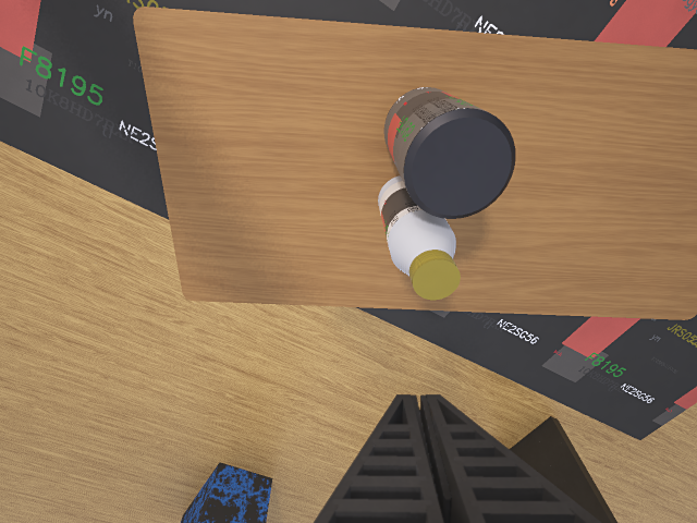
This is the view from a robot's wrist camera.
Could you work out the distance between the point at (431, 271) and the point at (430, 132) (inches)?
3.2 in
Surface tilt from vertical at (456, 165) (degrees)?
90°
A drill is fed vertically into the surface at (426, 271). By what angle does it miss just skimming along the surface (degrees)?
89°
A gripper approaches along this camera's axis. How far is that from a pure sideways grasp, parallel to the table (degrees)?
60°
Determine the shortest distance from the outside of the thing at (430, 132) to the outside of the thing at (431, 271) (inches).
0.3 in
